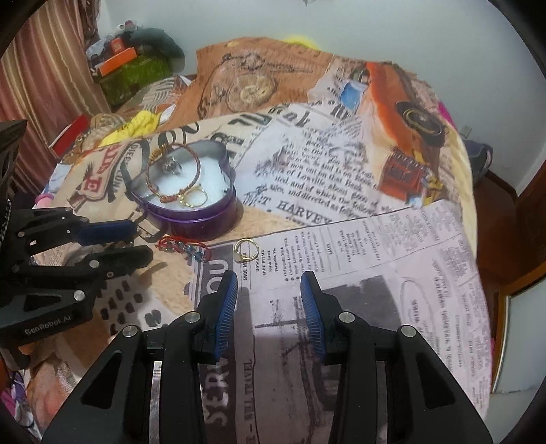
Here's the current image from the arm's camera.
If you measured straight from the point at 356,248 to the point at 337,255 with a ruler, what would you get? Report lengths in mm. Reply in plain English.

Straight-line distance, the point at 356,248 to the point at 337,255: 18 mm.

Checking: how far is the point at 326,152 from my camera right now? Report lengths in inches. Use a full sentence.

Measured from the camera, the point at 326,152 is 8.4 in away.

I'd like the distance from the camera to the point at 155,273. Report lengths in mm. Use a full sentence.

The point at 155,273 has a depth from the camera of 147 mm.

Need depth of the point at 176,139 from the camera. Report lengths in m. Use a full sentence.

Along the camera's viewing axis, the point at 176,139 is 0.274 m out.

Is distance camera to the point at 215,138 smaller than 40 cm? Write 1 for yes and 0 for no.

1

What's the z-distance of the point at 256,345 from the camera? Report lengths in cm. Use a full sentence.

In this image, the depth of the point at 256,345 is roughly 11.7 cm.

